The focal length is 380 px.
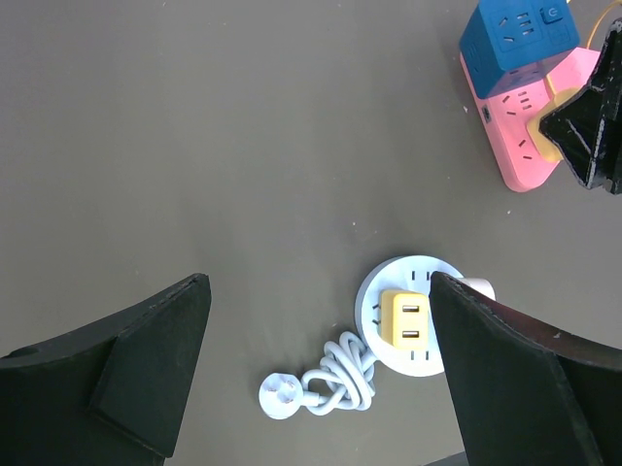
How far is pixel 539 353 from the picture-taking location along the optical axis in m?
0.074

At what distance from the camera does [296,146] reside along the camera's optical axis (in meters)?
0.352

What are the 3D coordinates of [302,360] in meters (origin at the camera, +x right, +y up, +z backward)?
(-0.012, -0.113, -0.337)

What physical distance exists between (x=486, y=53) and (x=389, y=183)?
0.129 meters

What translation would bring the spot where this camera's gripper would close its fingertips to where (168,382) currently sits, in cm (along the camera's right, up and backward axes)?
(-4.4, -2.4, 4.0)

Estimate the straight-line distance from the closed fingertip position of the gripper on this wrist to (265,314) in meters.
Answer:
0.201

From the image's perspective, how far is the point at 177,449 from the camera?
32.5cm

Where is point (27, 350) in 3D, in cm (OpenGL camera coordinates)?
(-5.7, -2.3, -7.5)

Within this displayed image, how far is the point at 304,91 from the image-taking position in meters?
0.356

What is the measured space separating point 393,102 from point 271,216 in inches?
6.23

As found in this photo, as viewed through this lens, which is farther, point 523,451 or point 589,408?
point 523,451

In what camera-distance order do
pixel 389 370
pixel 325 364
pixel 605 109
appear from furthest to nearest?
1. pixel 389 370
2. pixel 325 364
3. pixel 605 109

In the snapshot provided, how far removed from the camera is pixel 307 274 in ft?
1.125

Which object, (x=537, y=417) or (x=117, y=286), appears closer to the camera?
(x=537, y=417)

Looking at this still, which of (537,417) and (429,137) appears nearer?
(537,417)

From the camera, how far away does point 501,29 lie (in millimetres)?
280

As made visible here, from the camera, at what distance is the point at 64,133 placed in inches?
13.43

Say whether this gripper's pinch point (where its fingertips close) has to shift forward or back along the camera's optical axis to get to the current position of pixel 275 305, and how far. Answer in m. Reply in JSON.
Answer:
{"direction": "forward", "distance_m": 0.190}

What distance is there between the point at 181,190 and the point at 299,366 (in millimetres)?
190

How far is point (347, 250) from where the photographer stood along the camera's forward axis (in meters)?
0.347

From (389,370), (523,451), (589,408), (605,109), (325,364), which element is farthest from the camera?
(389,370)

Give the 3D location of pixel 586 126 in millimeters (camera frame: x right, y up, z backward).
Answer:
(176, 70, -244)

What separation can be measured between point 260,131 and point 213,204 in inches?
3.16

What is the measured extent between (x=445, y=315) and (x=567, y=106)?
21.1 cm

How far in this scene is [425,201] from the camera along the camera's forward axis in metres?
0.354

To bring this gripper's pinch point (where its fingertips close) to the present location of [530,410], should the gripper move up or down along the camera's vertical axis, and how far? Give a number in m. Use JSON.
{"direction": "down", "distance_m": 0.017}

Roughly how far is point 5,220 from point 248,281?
0.221 metres
